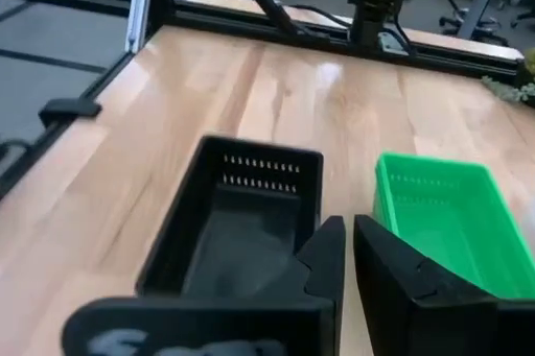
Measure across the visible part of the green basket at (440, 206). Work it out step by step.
True span ≈ 13.9 cm
Edges: (377, 165), (531, 256)
Span in the image = √((531 − 377)² + (256 − 165)²) = 179 px
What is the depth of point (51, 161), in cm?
34.0
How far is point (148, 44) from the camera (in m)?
0.530
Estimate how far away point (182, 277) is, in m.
0.271
